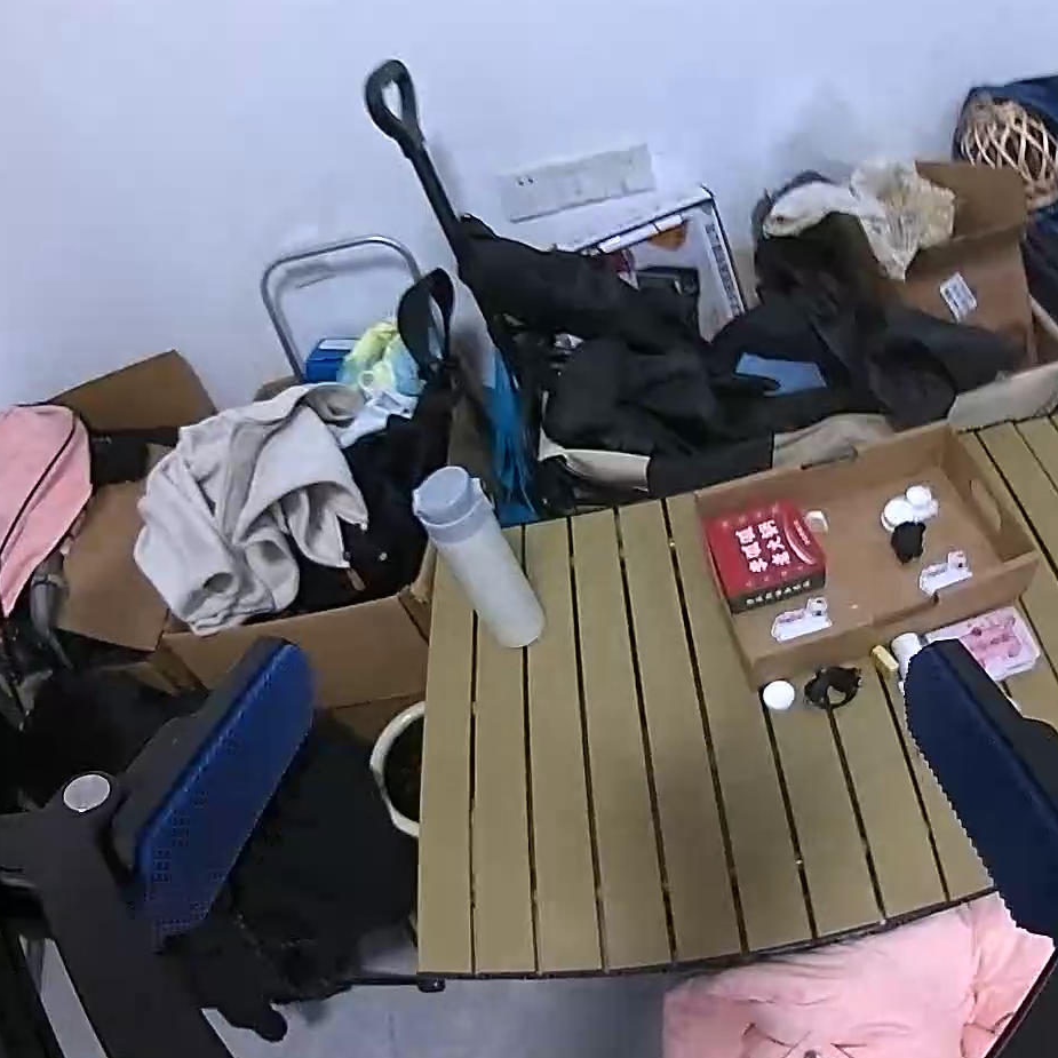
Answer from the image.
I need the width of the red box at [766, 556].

108 mm

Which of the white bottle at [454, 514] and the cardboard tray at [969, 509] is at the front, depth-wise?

the white bottle

